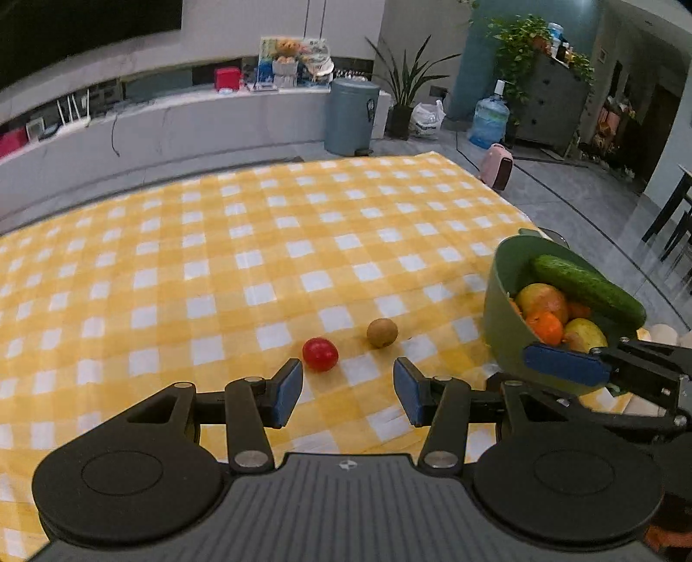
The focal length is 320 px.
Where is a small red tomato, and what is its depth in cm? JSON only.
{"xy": [320, 353], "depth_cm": 26.5}
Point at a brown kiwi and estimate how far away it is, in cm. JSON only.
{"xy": [382, 332], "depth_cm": 28.8}
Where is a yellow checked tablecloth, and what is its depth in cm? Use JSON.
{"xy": [260, 260], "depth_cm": 36.4}
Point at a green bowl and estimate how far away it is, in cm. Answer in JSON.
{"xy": [502, 294], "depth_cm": 25.7}
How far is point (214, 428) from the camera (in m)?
0.221
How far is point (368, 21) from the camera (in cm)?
149.3
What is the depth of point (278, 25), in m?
1.328
